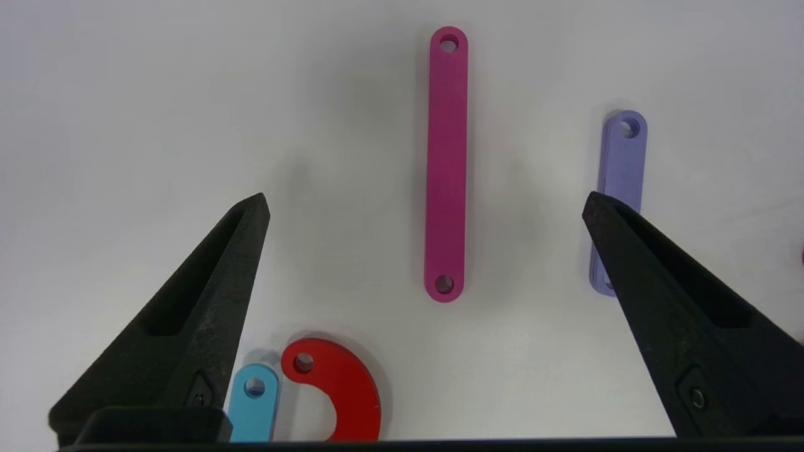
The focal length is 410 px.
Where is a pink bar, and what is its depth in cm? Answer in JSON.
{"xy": [445, 228], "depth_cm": 18.6}
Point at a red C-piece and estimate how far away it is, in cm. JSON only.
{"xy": [336, 372], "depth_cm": 18.8}
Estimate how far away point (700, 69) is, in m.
0.201
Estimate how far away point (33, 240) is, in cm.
19.8
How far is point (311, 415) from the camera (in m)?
0.192
